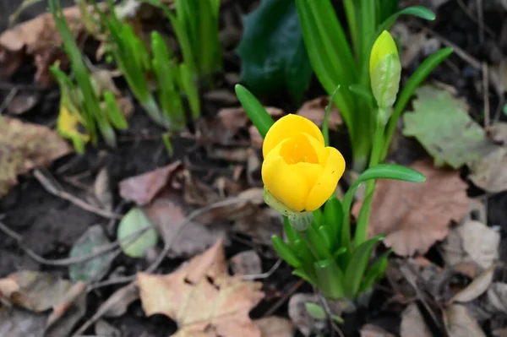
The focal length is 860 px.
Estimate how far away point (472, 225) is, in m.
0.377
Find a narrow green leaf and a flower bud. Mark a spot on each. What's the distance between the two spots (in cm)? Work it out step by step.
Narrow green leaf: pixel (411, 91), depth ≈ 34.0 cm
Flower bud: pixel (384, 70), depth ≈ 29.3 cm
Gap across the image ≈ 1.8 cm
Depth gap = 34.0 − 29.3 = 4.7 cm
Total distance = √(gap across the image² + depth gap²) = √(1.8² + 4.7²) = 5.0 cm
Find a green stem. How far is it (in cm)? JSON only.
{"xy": [374, 161], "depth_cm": 31.9}
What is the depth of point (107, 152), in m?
0.434
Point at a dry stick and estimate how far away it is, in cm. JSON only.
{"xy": [72, 197], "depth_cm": 42.0}
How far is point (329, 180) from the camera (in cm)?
26.2
